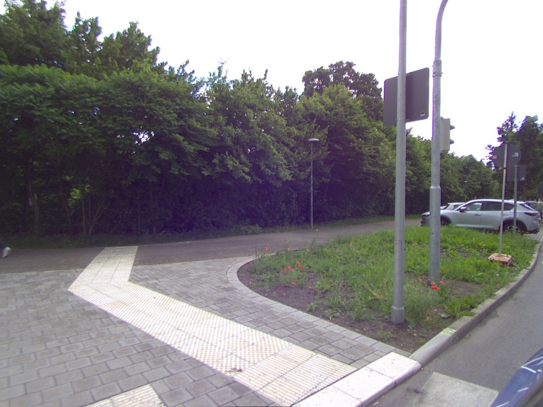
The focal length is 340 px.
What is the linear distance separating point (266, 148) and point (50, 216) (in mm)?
9282

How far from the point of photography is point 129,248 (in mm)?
9094

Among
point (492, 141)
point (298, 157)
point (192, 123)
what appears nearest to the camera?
point (192, 123)

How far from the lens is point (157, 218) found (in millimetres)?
12056

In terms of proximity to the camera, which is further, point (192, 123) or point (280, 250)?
point (192, 123)

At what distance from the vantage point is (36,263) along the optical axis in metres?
7.20

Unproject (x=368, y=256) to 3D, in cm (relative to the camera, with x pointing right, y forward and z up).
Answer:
(232, 816, -121)

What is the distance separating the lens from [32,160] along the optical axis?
1334cm

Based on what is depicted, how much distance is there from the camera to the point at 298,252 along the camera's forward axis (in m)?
7.95

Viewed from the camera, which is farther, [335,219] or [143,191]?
[335,219]

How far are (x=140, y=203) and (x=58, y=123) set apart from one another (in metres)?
4.26

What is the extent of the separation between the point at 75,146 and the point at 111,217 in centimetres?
376

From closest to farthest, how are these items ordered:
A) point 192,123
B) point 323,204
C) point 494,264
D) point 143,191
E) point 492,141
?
1. point 494,264
2. point 192,123
3. point 143,191
4. point 323,204
5. point 492,141

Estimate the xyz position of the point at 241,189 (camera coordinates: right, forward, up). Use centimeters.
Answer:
(-125, 1387, 57)

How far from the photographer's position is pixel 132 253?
331 inches

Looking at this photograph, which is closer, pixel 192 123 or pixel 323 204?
pixel 192 123

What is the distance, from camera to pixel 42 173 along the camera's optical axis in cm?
1201

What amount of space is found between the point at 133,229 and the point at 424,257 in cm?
954

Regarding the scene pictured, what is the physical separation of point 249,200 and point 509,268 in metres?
10.0

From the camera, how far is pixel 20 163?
468 inches

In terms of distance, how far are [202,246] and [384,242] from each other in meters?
5.65

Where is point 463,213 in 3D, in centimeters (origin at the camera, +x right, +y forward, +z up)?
(855, 1533, -43)

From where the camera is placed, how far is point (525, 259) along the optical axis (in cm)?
838
